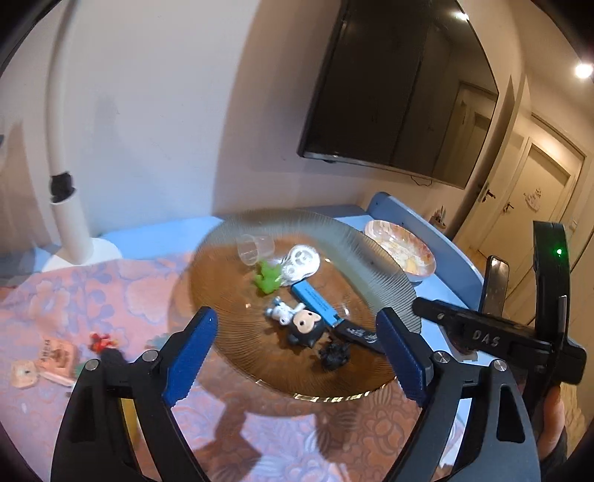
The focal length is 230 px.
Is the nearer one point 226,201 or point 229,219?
point 229,219

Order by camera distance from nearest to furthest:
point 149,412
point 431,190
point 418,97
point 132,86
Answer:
1. point 149,412
2. point 132,86
3. point 418,97
4. point 431,190

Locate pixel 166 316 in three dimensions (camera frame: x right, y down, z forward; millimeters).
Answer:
(-147, 79, 225)

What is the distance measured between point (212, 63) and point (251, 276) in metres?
0.316

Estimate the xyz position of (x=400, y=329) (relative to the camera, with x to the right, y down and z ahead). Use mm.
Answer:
(46, 36, 88)

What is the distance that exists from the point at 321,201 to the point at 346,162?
0.202m

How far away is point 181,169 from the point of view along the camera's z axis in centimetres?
32.2

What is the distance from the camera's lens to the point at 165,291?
9.62 inches

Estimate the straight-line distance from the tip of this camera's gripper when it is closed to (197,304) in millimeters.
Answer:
102

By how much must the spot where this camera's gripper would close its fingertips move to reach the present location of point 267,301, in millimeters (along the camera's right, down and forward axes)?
(-34, 34, 152)

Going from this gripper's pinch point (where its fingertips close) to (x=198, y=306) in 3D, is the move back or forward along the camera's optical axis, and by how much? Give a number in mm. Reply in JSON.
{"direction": "forward", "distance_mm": 55}

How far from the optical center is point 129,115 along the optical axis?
218 millimetres

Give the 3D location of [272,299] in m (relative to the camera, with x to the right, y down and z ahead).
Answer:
(-0.028, 0.066, 0.288)

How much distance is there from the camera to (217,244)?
10.11 inches

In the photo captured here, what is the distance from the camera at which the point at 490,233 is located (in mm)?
2091

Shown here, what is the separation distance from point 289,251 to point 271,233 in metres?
0.035

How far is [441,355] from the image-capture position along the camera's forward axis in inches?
2.62

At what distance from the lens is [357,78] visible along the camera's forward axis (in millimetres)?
259

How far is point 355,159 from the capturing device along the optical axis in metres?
0.367

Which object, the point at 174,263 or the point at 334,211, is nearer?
the point at 174,263

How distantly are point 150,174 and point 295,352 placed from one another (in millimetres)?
331

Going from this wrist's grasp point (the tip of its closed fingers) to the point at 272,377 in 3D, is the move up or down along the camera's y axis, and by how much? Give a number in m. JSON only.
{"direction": "down", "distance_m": 0.096}

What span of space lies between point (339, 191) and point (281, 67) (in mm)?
345

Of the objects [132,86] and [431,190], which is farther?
[431,190]

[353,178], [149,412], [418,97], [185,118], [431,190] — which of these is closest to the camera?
[149,412]

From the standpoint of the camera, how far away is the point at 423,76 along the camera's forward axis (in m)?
0.308

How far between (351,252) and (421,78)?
385 mm
